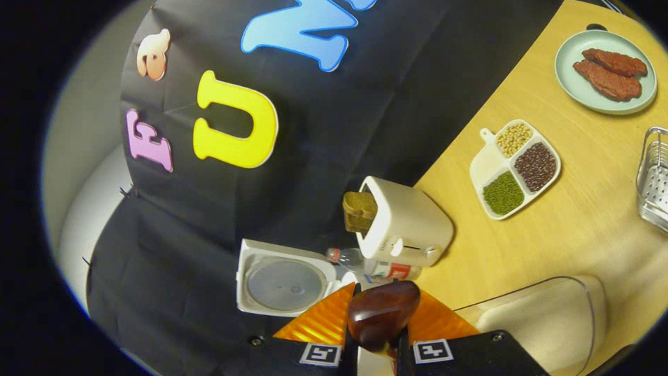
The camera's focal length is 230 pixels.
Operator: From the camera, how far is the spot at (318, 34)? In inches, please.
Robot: That's 17.0 inches.
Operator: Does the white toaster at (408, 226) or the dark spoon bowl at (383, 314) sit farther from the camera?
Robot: That's the white toaster.
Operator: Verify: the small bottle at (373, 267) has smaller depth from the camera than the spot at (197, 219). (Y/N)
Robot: Y
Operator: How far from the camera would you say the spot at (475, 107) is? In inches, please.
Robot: I'd say 19.2 inches.
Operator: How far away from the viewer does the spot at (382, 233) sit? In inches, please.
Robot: It's roughly 14.8 inches from the lens.
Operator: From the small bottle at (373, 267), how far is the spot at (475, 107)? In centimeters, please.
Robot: About 53.5 centimeters apart.
